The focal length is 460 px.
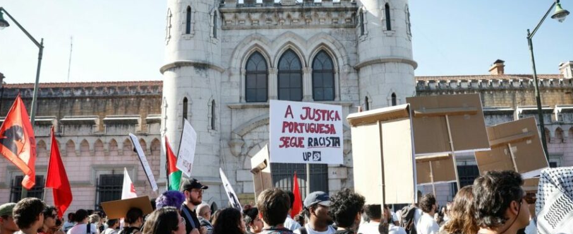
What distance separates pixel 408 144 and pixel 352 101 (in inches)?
440

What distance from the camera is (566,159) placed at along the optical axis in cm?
1805

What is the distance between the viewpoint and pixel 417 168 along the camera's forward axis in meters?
10.5

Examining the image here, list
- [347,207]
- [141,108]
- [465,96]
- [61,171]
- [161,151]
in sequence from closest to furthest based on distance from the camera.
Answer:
1. [347,207]
2. [465,96]
3. [61,171]
4. [161,151]
5. [141,108]

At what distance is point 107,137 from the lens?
58.7 ft

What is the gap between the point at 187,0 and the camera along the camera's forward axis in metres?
16.9

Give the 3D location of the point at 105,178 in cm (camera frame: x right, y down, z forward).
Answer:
(-702, 238, 1778)

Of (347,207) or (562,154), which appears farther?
(562,154)

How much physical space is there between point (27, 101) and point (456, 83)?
22032 mm

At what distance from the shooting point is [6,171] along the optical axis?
18081mm

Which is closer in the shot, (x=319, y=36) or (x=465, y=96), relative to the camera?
(x=465, y=96)

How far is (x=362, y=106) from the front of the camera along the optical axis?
16786mm

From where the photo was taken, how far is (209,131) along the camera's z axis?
1618 centimetres

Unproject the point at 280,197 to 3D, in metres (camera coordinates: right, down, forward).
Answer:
(-0.05, 0.66, 3.74)

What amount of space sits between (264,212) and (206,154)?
12.5 m

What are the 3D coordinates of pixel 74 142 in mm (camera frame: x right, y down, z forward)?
(-8268, 1011, 17894)

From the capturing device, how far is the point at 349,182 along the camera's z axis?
16398 millimetres

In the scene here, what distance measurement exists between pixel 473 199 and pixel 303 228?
119 inches

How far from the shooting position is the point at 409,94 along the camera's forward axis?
16.6 m

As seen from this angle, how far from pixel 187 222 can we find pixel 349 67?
42.6ft

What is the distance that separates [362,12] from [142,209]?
1329cm

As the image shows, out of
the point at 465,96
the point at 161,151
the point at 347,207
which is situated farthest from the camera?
the point at 161,151

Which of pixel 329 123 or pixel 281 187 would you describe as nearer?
pixel 329 123
